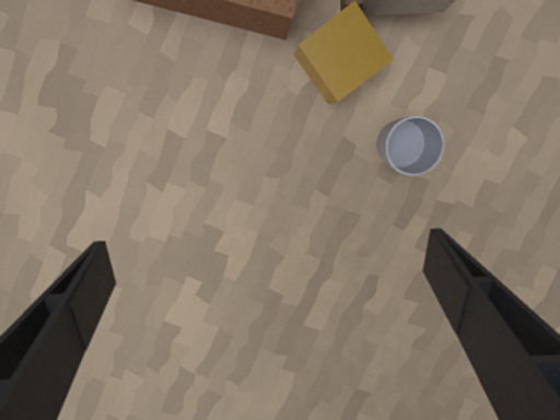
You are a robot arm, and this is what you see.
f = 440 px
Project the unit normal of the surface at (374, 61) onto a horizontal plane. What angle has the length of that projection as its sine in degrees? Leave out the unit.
0
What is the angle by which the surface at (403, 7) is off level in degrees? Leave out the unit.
82
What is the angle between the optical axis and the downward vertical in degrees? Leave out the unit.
12
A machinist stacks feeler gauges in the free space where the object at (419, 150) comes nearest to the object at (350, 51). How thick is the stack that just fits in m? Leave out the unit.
0.043
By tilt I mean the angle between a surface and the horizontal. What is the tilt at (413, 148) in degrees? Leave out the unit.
0
